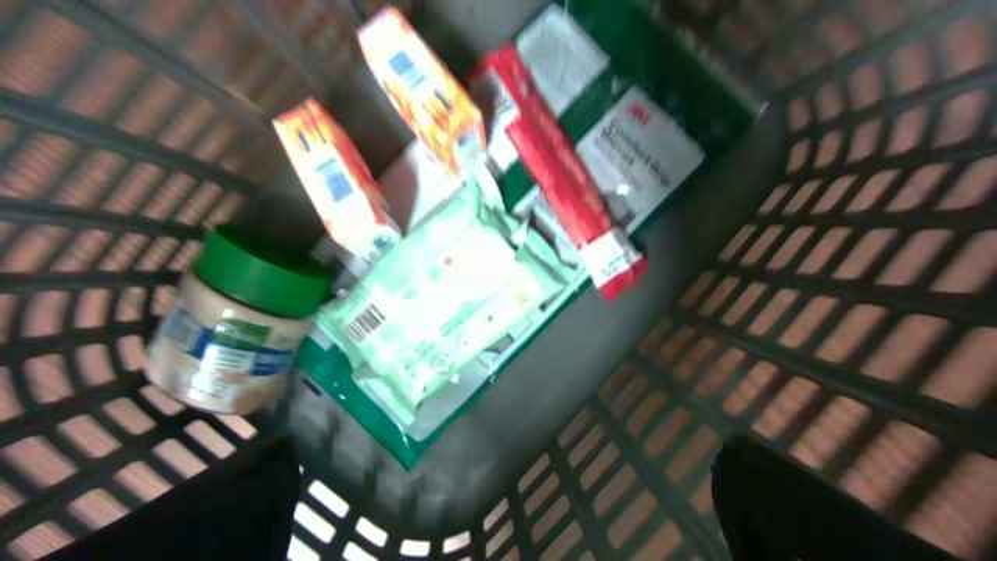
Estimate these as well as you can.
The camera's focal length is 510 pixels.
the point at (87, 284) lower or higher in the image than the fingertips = higher
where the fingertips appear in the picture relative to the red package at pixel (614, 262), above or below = below
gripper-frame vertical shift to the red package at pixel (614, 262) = down 48mm
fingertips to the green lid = 190mm
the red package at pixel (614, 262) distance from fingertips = 214mm
